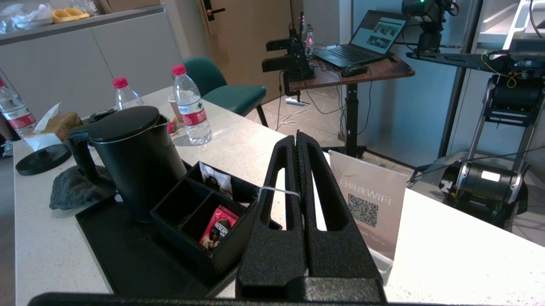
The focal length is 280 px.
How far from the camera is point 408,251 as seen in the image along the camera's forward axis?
0.396m

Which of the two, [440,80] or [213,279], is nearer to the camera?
[213,279]

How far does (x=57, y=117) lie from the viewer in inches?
35.43

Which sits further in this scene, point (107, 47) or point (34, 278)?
point (107, 47)

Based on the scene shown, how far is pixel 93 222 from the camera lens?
0.559m

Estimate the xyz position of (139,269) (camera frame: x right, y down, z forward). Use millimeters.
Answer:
(-221, 190, 446)

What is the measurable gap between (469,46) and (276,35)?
186.0cm

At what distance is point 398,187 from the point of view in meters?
0.316

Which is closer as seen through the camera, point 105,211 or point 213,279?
point 213,279

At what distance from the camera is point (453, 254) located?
38.2 cm

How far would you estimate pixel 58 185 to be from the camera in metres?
0.603

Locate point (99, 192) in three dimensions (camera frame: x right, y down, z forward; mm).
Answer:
(-390, 87, 609)

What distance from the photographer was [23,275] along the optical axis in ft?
1.548

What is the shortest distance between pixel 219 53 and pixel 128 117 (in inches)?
84.36

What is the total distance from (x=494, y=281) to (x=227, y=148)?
0.581m

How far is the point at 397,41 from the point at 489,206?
2.525 ft

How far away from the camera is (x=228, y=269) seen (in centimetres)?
40.1

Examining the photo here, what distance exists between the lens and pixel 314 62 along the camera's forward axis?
1340mm

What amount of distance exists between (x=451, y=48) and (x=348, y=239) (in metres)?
1.460

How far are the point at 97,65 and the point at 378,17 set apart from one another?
1748 mm

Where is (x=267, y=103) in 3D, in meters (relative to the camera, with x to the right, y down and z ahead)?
(-0.077, -0.531, 2.925)

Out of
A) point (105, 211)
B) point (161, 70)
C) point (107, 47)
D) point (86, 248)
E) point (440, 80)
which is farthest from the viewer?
point (161, 70)

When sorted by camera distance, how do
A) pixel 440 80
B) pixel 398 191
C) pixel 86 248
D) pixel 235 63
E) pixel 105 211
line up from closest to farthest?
pixel 398 191
pixel 86 248
pixel 105 211
pixel 440 80
pixel 235 63
